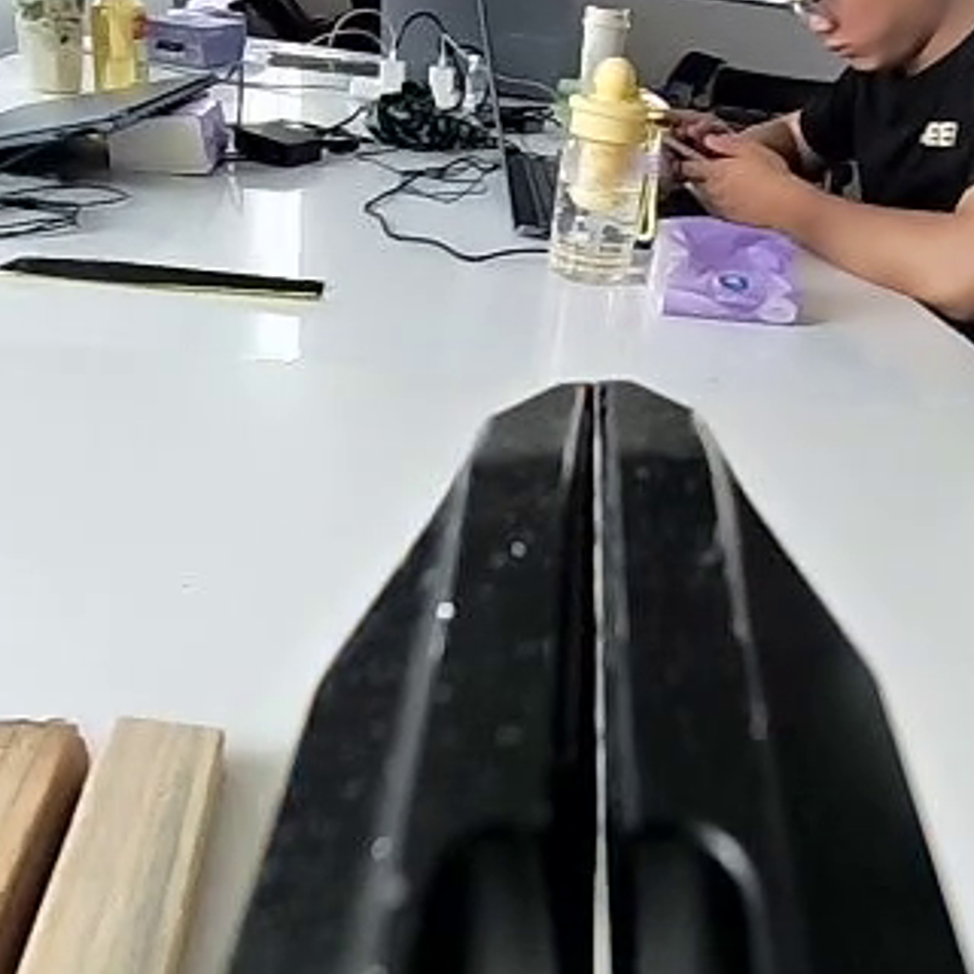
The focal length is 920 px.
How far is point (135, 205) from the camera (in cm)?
81.9
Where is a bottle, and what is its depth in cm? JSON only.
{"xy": [607, 147], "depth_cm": 77.4}
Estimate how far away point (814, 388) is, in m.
0.667
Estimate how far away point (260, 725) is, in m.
0.324
